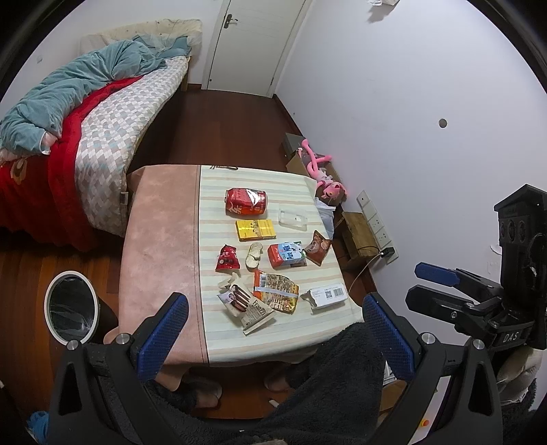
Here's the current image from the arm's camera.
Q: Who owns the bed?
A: Can't tell from the photo.
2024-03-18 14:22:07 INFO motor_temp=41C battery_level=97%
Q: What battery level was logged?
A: 97%
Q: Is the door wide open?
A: No, it's closed.
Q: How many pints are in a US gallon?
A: 8 pints
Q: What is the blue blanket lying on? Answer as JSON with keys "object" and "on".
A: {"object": "blue blanket", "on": "bed"}
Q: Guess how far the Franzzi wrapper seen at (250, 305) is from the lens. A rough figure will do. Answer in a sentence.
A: The range from the camera to the Franzzi wrapper seen at (250, 305) is 0.40 m.
